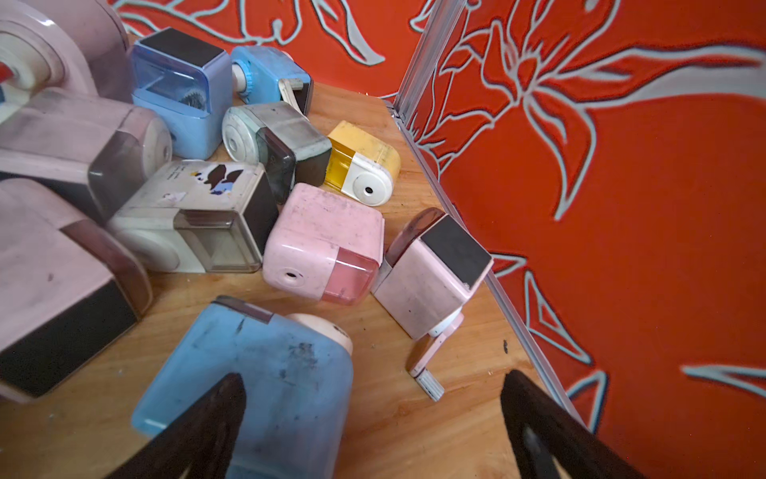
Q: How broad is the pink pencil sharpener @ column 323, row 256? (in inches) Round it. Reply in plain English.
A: A grasp on the pink pencil sharpener @ column 323, row 256 requires a jaw opening of about 3 inches.
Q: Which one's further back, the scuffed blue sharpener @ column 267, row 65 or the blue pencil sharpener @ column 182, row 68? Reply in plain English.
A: Between the scuffed blue sharpener @ column 267, row 65 and the blue pencil sharpener @ column 182, row 68, the more distant from the lens is the scuffed blue sharpener.
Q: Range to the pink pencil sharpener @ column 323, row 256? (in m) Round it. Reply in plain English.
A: The distance from the camera to the pink pencil sharpener @ column 323, row 256 is 0.18 meters.
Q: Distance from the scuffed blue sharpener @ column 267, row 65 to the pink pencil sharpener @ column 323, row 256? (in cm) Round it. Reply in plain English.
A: The pink pencil sharpener @ column 323, row 256 and the scuffed blue sharpener @ column 267, row 65 are 23 centimeters apart.
